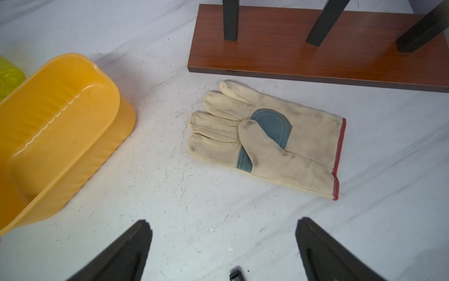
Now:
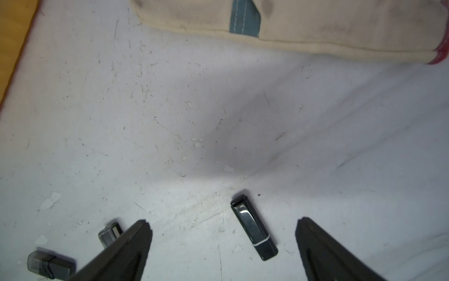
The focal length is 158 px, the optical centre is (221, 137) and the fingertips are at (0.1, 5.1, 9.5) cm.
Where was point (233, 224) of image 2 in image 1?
out of view
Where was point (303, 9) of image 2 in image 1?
[272, 166]
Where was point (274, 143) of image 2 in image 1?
[258, 234]
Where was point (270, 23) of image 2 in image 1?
[257, 169]
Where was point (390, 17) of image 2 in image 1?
[312, 174]
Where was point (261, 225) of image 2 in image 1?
out of view
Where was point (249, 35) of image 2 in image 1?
[246, 171]
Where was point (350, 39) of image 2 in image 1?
[295, 182]
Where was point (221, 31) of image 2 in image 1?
[232, 166]
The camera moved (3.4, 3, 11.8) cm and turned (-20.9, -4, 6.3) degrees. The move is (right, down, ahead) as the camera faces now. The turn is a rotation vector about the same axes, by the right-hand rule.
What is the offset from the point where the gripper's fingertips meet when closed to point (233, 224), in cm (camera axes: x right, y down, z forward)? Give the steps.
Same point in image 1: out of view, so can't triangulate
Depth ≈ 15.0 cm
Right of the camera ≈ 1.1 cm
Down from the camera ≈ 7.7 cm
From the fingertips = (right, down, depth) - fingertips = (1.1, 7.7, 15.0) - (0.1, 5.1, 9.5) = (1.0, 2.6, 5.5) cm
Is that point where the fingertips would close? no
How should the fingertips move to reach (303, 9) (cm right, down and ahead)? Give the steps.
Same point in image 1: (272, 166)
Lens distortion: small, but non-square pixels can throw off triangulation
Depth ≈ 11.4 cm
Right of the camera ≈ 6.0 cm
Down from the camera ≈ -8.7 cm
From the fingertips = (right, down, depth) - fingertips = (6.0, -8.7, 11.4) - (0.1, 5.1, 9.5) = (5.9, -13.8, 1.9) cm
Is that point where the fingertips would close? no
